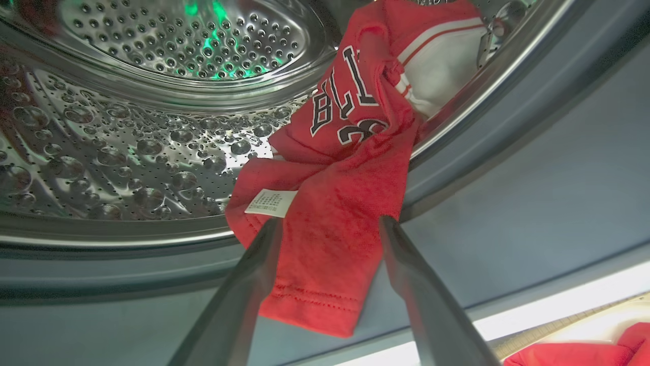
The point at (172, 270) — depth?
127 millimeters
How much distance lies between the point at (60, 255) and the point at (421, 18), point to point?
259 millimeters
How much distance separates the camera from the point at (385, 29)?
178 millimeters
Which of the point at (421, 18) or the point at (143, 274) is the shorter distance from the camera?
The point at (143, 274)
